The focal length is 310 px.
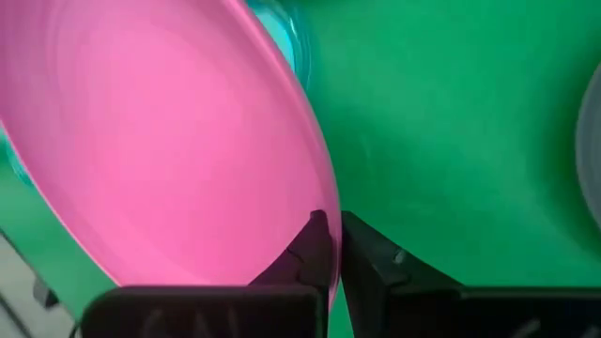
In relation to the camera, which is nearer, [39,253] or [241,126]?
[241,126]

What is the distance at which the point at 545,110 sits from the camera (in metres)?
0.194

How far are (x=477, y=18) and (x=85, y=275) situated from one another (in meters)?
0.450

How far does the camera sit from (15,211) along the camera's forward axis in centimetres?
38.1

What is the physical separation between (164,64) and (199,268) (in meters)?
0.103

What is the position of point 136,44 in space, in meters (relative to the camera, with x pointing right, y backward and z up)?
(-0.070, -0.127, 0.053)

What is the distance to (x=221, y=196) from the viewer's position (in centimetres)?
14.3

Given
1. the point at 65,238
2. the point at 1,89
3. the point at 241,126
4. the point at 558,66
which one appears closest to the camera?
the point at 241,126

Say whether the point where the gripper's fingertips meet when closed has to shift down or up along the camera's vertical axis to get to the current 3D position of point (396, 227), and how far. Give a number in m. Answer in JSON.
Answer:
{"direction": "down", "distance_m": 0.024}

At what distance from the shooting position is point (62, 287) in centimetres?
35.5

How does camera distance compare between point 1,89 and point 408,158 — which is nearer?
point 1,89

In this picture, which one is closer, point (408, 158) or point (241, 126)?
point (241, 126)

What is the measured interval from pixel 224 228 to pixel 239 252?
14mm

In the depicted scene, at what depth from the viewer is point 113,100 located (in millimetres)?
146

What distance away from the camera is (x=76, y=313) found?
0.349m

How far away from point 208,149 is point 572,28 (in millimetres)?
231

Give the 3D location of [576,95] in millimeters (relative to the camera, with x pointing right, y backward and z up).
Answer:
(172, -188, 47)

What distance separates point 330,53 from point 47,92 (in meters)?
0.183

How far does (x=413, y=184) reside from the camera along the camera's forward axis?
22.4cm

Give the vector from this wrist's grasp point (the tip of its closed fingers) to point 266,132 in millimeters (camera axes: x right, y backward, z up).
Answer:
(-24, -8, 33)

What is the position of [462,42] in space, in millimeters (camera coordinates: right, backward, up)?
(111, -208, 89)

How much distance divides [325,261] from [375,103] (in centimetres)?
18.2

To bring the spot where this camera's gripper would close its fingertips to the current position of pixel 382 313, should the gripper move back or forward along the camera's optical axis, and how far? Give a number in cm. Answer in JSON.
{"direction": "back", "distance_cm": 4.9}

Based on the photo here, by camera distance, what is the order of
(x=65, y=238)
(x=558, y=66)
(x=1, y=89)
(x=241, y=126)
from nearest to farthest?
(x=241, y=126), (x=1, y=89), (x=558, y=66), (x=65, y=238)

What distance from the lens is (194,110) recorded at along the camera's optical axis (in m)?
0.132

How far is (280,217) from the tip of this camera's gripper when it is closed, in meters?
0.027

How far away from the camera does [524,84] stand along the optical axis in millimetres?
197
